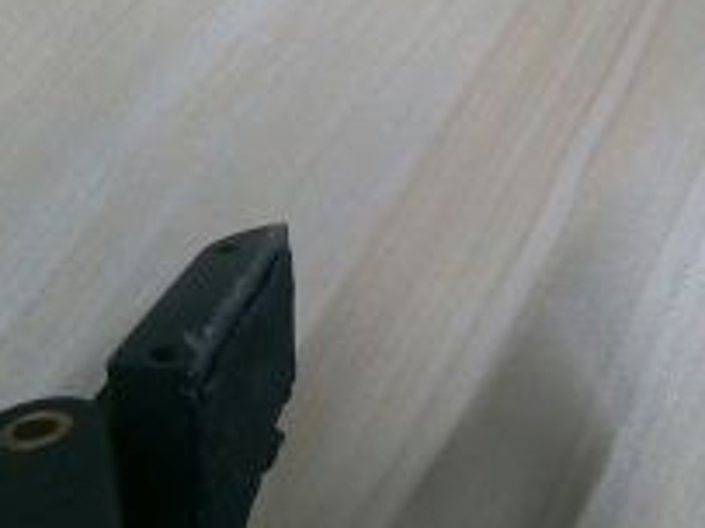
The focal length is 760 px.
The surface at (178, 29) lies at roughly 13.8 centimetres from the camera.
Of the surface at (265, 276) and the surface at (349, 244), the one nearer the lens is the surface at (265, 276).
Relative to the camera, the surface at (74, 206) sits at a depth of 12.8 centimetres.
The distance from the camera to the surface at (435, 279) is 12.8 centimetres.
